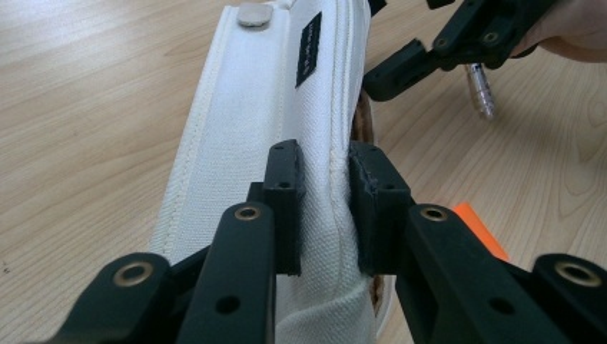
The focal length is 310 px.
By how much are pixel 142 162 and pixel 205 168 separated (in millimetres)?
39

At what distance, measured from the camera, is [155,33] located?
0.787 feet

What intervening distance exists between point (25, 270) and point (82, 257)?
0.023 metres

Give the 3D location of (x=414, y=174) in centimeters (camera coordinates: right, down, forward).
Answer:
(7.7, 0.1, 21.6)

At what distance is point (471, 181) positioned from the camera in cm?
22.1

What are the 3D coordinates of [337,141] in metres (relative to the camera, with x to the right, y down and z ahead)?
(0.012, -0.011, 0.111)

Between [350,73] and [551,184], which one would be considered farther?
[551,184]

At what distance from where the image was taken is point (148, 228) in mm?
164

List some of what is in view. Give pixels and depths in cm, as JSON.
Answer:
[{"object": "white canvas pouch", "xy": [245, 116], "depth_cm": 19.5}]

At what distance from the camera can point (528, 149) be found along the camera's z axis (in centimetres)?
24.9

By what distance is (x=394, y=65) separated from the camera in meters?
0.170

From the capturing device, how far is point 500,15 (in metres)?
0.152

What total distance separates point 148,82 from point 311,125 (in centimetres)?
15.2

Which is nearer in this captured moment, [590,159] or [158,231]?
[158,231]

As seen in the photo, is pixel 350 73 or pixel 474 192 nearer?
pixel 350 73

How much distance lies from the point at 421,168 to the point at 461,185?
0.100ft

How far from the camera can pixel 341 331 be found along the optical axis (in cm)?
8.9

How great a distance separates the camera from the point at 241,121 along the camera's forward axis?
0.194 m
